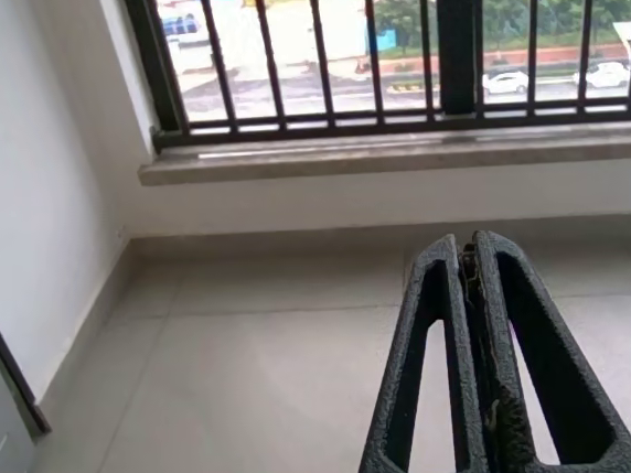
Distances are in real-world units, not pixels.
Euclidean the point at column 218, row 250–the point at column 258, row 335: 0.35 m.
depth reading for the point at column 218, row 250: 1.94 m.
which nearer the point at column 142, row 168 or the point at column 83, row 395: The point at column 83, row 395.
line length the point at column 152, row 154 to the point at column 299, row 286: 0.50 m.
